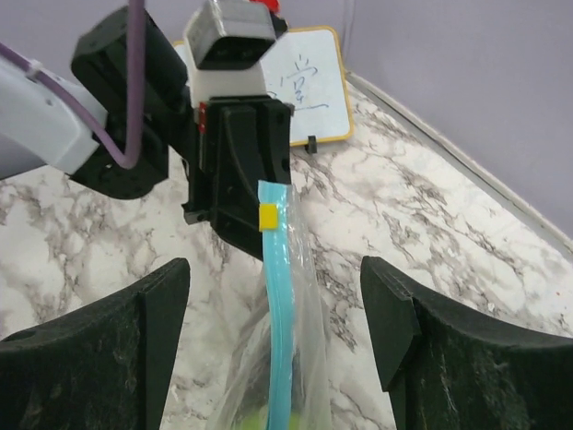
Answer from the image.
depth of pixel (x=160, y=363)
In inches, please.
4.5
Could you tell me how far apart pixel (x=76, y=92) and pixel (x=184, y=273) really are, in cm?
22.1
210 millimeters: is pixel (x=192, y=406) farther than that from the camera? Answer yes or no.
Yes
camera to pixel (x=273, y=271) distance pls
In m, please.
0.187
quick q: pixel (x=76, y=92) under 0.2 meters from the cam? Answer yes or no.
No
